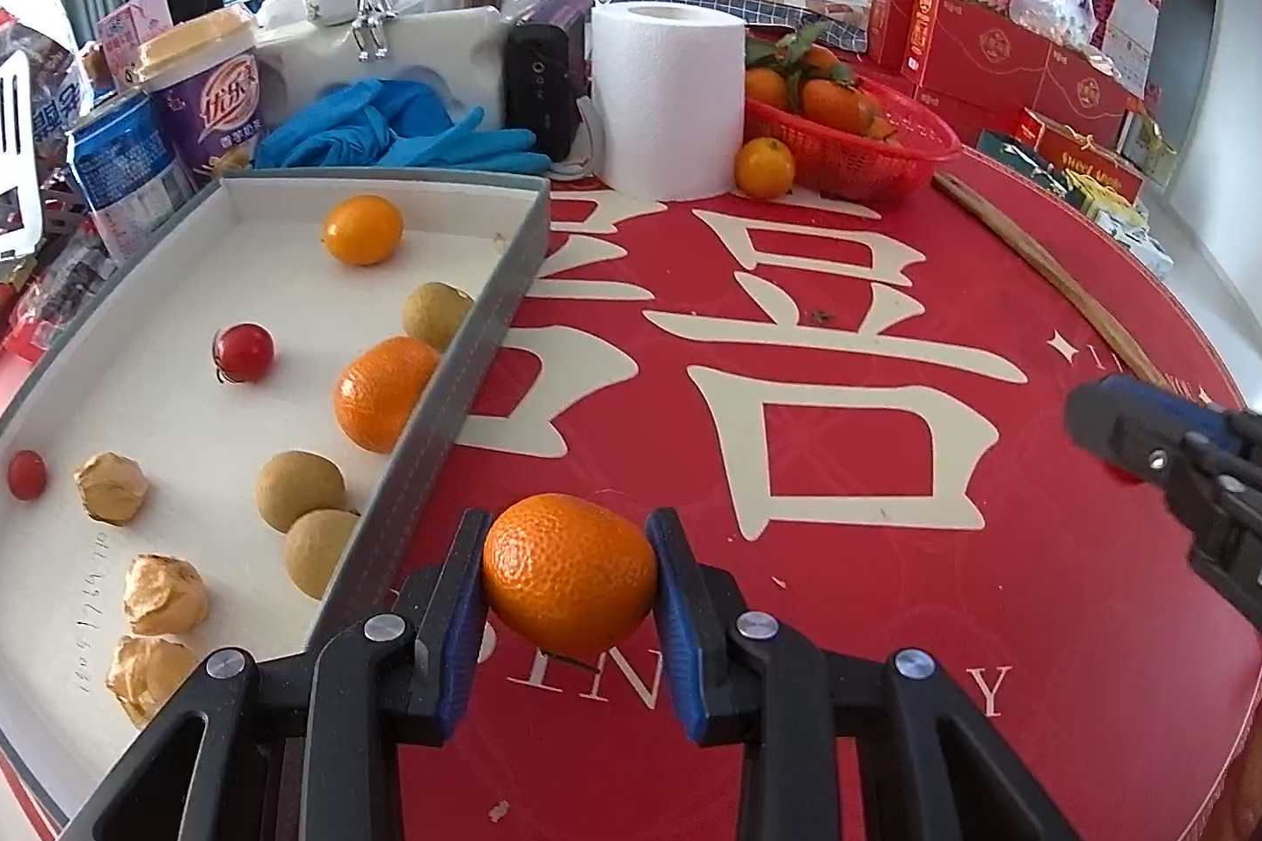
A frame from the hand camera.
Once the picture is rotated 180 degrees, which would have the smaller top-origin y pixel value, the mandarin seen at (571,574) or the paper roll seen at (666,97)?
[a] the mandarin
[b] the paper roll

[a]

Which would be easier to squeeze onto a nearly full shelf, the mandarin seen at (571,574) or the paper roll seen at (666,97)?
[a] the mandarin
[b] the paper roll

[a]

